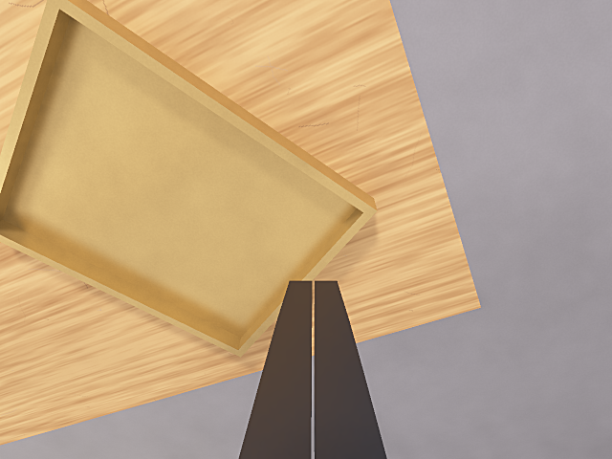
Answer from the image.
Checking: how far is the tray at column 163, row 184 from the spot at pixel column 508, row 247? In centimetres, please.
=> 17.3
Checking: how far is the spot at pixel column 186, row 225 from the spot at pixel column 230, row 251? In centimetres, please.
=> 2.5
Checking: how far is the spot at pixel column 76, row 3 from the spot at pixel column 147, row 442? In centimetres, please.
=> 29.7
